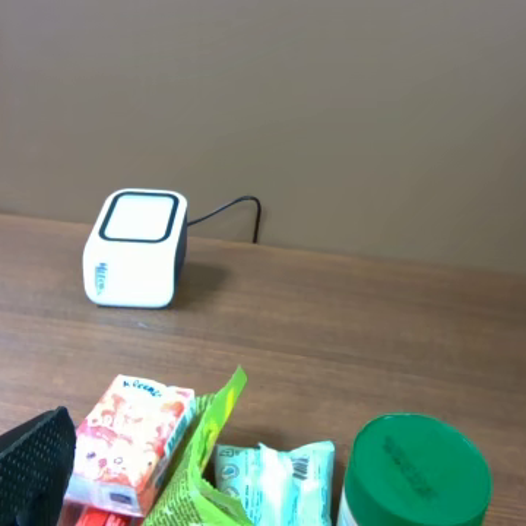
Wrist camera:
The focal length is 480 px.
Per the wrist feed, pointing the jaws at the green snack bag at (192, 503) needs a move down.
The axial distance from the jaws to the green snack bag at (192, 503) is 8.0 cm.
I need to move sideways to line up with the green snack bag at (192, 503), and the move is 5.1 cm to the left.
